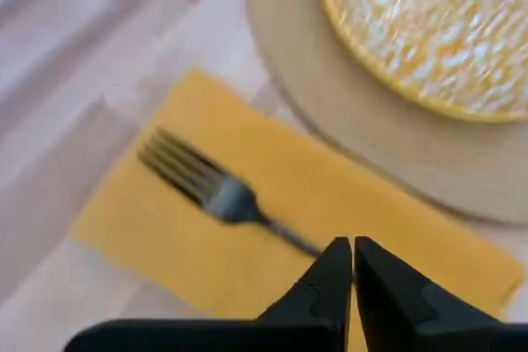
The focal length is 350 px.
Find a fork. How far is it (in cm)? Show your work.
Position in the image: (211, 192)
Edges: (216, 219), (244, 182)
Size in the image = sqrt((244 - 216)^2 + (219 - 182)^2) = 46 px
Real size ≈ 2.6 cm
Distance from the camera = focal length * real size / size in the image = 350 * 2.6 / 46 = 19.8 cm
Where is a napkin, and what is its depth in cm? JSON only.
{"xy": [288, 172], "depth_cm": 20.7}
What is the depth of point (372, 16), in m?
0.24
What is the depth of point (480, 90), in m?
0.25
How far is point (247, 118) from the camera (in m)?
0.21
